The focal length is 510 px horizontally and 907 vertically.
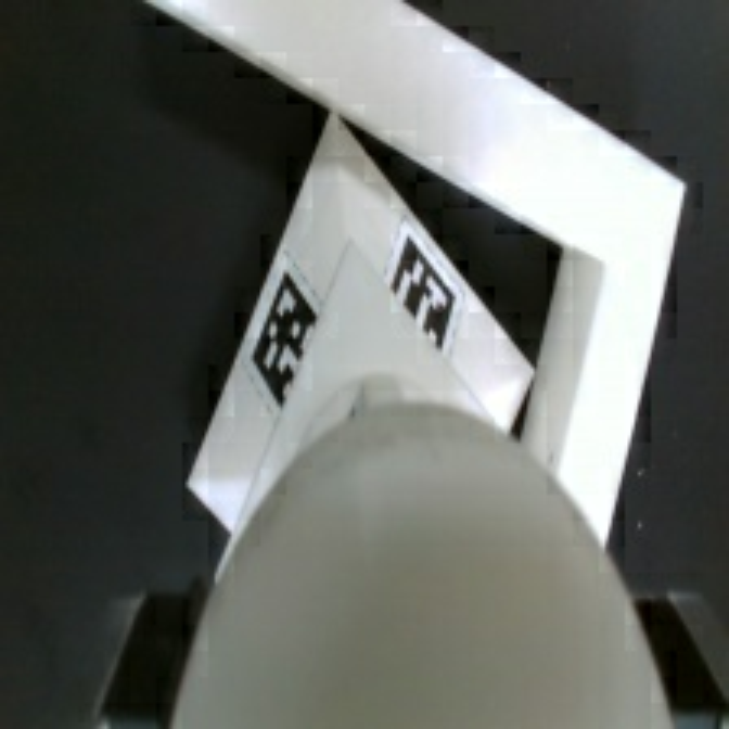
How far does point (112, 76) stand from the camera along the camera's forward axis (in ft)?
0.564

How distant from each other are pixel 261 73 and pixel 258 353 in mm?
54

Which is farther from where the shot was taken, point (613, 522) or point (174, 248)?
point (613, 522)

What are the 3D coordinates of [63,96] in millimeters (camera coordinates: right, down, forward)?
(-102, -49, 171)

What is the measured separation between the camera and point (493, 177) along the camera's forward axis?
0.509 feet

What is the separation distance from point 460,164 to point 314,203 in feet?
0.157

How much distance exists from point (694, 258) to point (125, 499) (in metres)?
0.217

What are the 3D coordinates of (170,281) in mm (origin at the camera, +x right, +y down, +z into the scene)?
(-70, -15, 181)

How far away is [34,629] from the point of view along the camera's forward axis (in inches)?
7.55

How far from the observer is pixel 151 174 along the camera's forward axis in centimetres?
17.7

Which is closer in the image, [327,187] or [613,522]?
[327,187]

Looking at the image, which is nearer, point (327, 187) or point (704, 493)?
point (327, 187)

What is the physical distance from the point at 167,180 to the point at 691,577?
219mm

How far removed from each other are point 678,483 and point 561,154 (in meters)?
0.101

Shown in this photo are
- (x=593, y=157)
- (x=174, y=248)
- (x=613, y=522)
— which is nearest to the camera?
(x=593, y=157)

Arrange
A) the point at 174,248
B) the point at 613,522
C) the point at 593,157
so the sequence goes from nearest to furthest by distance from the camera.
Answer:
the point at 593,157 < the point at 174,248 < the point at 613,522

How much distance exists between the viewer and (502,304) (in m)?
0.190

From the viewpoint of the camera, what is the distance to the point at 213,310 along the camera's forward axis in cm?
18.3

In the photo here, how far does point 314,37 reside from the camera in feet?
0.479

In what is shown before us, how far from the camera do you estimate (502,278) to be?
0.189 meters

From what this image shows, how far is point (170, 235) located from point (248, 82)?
4.0 centimetres

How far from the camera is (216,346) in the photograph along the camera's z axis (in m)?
0.185

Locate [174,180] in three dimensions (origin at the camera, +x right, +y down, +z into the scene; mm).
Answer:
(-67, -35, 177)
